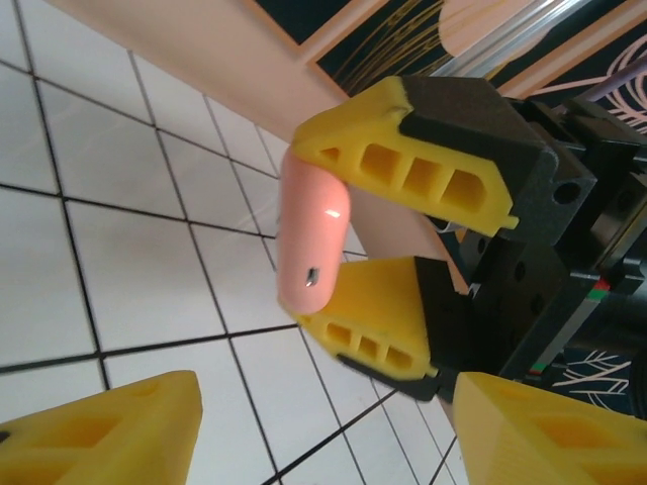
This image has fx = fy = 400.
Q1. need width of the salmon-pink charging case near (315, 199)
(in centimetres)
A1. around 2.1cm

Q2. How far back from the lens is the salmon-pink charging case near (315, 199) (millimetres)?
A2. around 117mm

